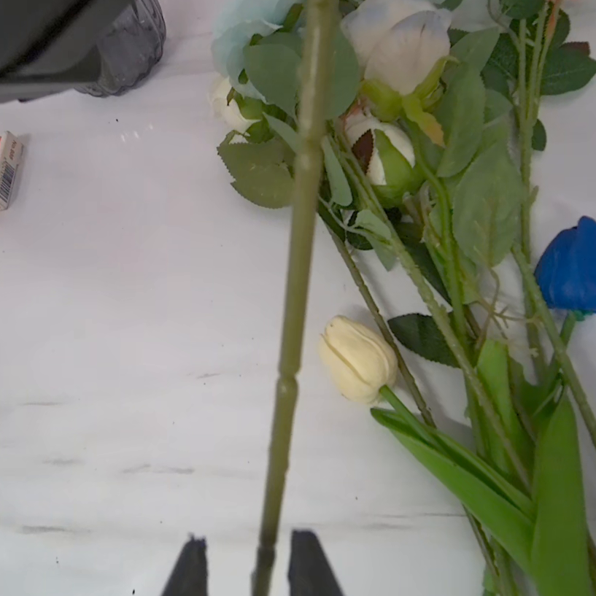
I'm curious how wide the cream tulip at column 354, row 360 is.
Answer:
1.6 in
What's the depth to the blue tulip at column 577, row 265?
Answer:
9.1 in
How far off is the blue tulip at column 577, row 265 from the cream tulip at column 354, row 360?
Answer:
4.4 in
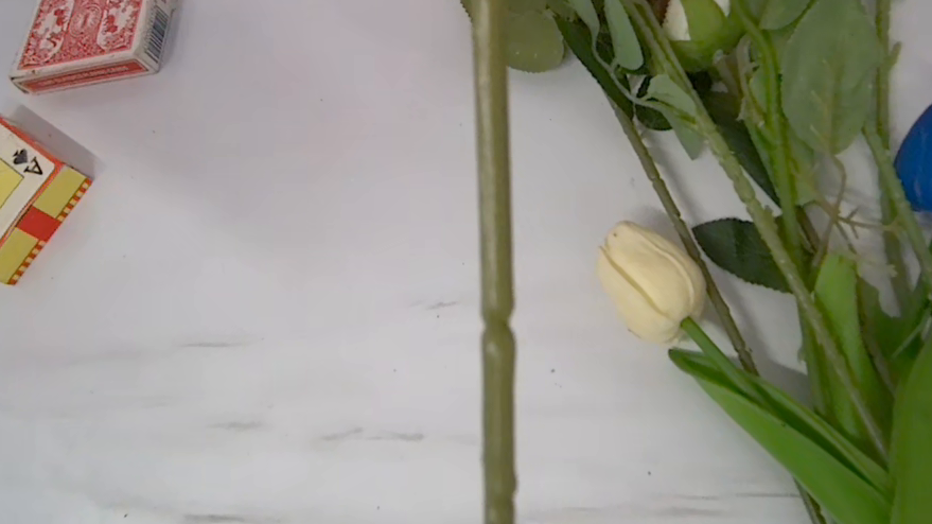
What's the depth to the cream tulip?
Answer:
10.1 in
